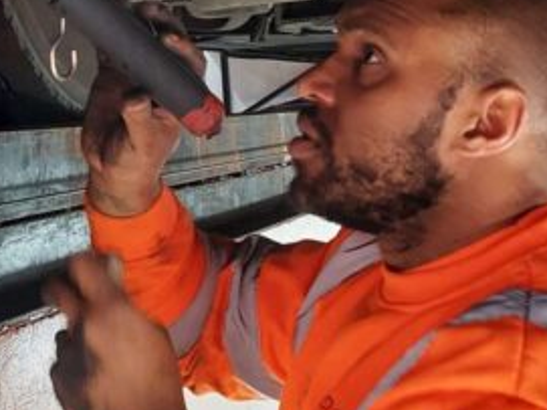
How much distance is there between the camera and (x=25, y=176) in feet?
6.71

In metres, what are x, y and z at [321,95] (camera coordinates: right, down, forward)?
(0.06, -0.13, 1.54)

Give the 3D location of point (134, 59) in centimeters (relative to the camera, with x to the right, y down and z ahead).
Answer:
(-16, -17, 147)

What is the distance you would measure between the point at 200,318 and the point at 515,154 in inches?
23.1

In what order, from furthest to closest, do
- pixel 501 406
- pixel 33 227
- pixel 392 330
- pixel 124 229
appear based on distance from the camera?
pixel 33 227 > pixel 124 229 > pixel 392 330 > pixel 501 406

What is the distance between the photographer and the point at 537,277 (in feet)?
4.41

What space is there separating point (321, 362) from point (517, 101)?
0.36 m

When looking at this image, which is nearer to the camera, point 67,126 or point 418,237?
point 418,237

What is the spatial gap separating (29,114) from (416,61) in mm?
973

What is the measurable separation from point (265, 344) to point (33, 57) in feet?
2.24

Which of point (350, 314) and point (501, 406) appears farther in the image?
point (350, 314)

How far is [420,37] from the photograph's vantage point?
1494mm

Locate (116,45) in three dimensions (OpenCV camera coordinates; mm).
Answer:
(-180, -182, 1450)

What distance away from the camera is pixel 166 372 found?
4.41 ft

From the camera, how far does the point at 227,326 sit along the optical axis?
1884 millimetres

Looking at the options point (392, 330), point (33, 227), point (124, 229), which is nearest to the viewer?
point (392, 330)

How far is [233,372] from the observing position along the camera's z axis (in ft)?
6.35

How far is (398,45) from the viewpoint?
4.93 ft

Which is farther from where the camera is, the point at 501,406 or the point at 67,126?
the point at 67,126

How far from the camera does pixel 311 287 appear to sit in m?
1.78

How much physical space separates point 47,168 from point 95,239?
1.10 ft

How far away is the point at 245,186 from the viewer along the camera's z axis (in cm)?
352

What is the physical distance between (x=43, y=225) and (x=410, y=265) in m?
0.84
